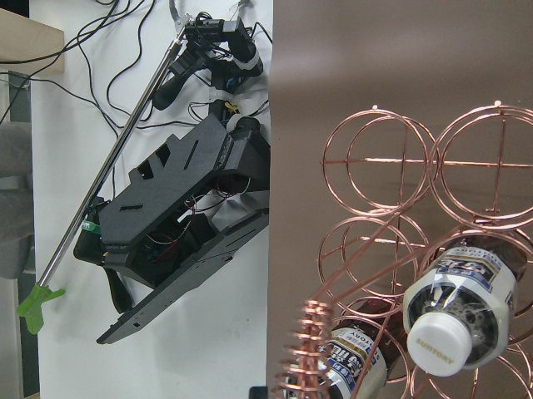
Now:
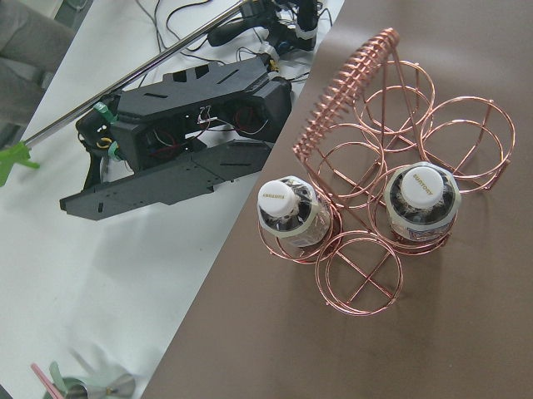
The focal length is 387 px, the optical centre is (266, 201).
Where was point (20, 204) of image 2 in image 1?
[66, 330]
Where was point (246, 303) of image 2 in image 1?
hidden
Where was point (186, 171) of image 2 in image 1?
[197, 271]
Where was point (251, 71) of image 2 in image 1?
[211, 139]
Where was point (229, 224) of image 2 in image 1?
[263, 284]
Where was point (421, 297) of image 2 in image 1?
hidden
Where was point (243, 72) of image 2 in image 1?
[204, 143]
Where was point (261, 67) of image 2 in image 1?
[220, 128]
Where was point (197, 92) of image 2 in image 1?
[170, 189]
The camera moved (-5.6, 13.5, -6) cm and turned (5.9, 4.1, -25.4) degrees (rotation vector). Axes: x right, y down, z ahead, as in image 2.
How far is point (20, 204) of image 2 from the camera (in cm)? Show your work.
In image 1: (66, 330)
Lens distortion: small
With the camera's turn undone = (66, 330) rotated by (-5.9, -4.1, 25.4) degrees = (-25, 268)
Parallax in y = 268 − 204 = 64 px
Pixels from centre = 268 − 201 = 67 px
Depth = (focal length × move down − pixels from centre × move ahead) ÷ parallax = (387 × 13.5 − 67 × (-6)) ÷ 64 = (5224.5 − (-402)) ÷ 64 = 5626.5 ÷ 64 = 87.9 cm
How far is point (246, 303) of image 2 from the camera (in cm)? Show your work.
In image 1: hidden, so can't triangulate
Depth ≈ 53.7 cm
